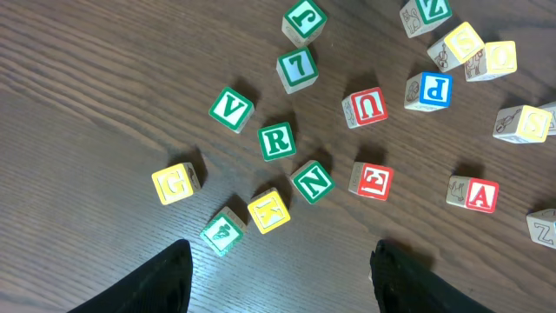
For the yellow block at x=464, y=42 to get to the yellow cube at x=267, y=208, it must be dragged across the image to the left.
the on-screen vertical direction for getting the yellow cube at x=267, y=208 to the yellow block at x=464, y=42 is up
